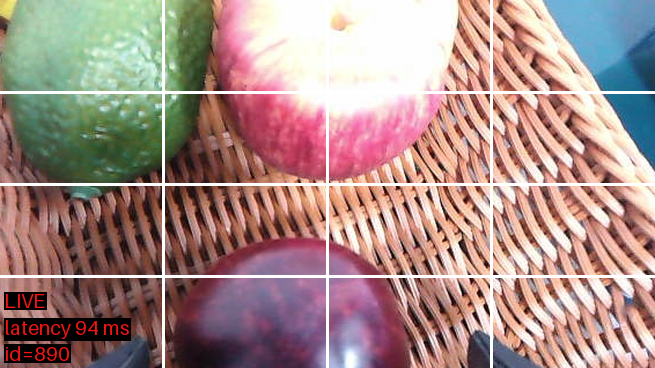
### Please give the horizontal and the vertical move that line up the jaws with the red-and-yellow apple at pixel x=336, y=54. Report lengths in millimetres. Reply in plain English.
Shift 5 millimeters right and 64 millimeters up.

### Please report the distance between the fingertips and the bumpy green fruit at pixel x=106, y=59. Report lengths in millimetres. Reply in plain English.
Something like 93 millimeters.

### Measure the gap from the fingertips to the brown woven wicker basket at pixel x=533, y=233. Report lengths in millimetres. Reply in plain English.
The brown woven wicker basket at pixel x=533, y=233 is 87 millimeters away.

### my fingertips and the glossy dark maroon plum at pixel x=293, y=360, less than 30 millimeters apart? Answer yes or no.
yes

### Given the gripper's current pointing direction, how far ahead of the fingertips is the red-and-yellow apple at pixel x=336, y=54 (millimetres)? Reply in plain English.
Roughly 34 millimeters ahead of the tips.

